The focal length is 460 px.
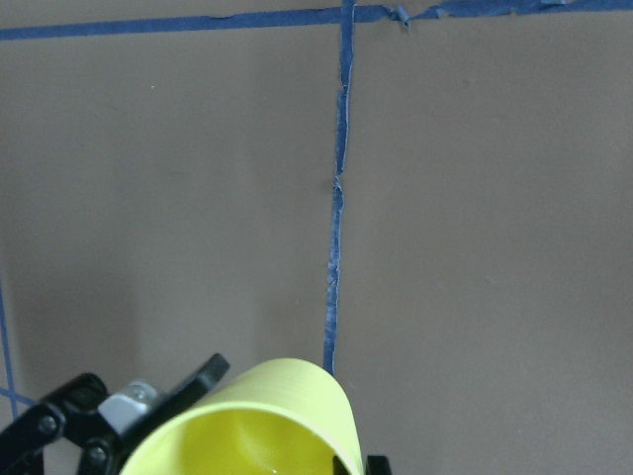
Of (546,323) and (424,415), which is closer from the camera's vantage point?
(546,323)

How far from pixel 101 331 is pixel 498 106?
40.5 cm

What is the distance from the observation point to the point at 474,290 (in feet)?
0.992

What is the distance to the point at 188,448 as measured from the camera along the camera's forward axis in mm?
186

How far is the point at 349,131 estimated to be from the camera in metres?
0.313

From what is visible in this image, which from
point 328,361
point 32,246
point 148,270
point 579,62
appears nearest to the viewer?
point 579,62

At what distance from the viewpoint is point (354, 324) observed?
0.342 meters

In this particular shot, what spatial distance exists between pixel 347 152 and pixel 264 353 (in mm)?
179

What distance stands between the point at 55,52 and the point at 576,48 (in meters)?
0.405

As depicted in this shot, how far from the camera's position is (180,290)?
400mm

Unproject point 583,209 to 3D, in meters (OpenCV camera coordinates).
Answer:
(0.156, -0.016, 0.268)

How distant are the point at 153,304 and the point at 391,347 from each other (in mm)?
220

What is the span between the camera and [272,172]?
13.45 inches

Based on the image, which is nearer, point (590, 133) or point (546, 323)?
point (590, 133)

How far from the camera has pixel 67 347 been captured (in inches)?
18.73

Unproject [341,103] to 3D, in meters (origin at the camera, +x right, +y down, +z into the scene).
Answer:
(0.016, -0.090, 0.311)

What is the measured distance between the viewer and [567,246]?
0.275 metres

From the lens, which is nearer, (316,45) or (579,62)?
(579,62)

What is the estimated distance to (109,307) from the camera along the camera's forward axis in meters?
0.439

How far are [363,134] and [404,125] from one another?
0.092ft

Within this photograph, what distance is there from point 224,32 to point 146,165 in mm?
129

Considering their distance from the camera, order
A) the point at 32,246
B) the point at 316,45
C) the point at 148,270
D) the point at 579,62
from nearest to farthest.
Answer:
1. the point at 579,62
2. the point at 316,45
3. the point at 148,270
4. the point at 32,246

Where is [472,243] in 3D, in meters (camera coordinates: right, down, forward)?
(0.100, 0.005, 0.297)
